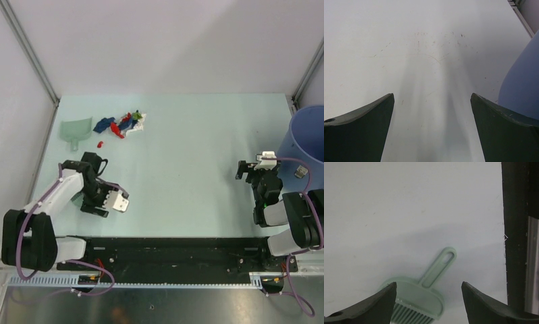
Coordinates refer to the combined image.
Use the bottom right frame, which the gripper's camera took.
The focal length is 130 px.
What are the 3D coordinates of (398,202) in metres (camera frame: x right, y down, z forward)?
(-0.044, -0.053, 0.168)

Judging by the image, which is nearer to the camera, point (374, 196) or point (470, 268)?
point (470, 268)

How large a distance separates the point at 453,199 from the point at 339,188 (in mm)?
141

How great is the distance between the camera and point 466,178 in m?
0.15

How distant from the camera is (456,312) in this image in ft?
0.99

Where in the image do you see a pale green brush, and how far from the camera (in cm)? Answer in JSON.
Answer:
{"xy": [419, 295], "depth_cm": 25.0}

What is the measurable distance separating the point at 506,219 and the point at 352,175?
0.657ft

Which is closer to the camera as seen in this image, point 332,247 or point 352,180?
point 352,180

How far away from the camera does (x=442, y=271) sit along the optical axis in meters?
0.23

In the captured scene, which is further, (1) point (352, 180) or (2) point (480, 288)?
(1) point (352, 180)

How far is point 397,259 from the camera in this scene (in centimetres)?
22.1

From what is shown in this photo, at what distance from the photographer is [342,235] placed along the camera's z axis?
0.20 metres

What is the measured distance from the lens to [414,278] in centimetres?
24.3

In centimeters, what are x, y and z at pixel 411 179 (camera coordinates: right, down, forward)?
(-2.4, -7.5, 15.2)

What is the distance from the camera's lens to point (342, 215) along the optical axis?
0.18m

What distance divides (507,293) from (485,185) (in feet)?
0.43

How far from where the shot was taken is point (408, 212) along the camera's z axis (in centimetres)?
17.4

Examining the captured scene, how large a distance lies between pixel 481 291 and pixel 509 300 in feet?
0.11
